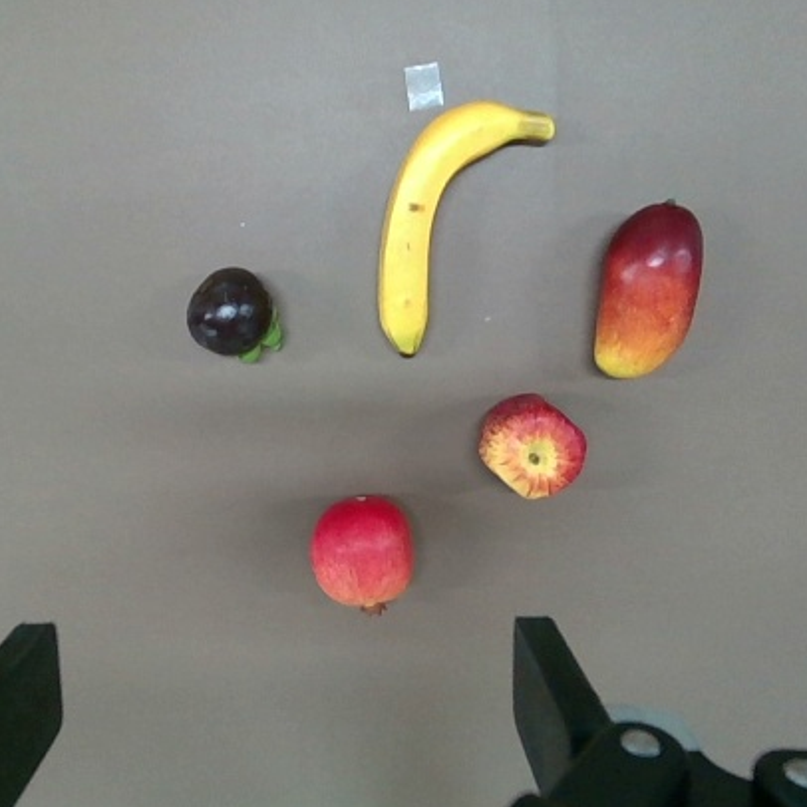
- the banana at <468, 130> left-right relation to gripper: right
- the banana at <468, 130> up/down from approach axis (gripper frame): 175 mm up
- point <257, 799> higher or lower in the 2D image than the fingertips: lower
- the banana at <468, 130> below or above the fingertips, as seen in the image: above
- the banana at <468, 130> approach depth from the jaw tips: 366 mm
